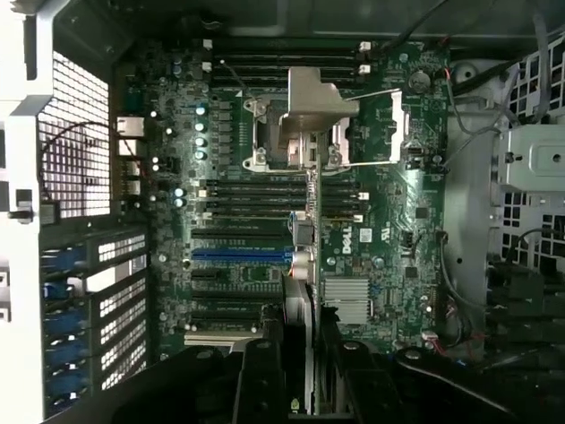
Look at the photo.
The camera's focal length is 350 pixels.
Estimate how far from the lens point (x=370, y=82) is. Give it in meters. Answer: about 0.333 meters
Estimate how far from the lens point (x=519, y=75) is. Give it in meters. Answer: about 0.328 meters
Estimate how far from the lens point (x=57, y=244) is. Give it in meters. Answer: about 0.225 meters
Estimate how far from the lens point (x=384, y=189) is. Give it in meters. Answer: about 0.338 meters
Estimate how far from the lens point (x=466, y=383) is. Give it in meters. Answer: about 0.086 meters
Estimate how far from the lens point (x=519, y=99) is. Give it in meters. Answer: about 0.327 meters
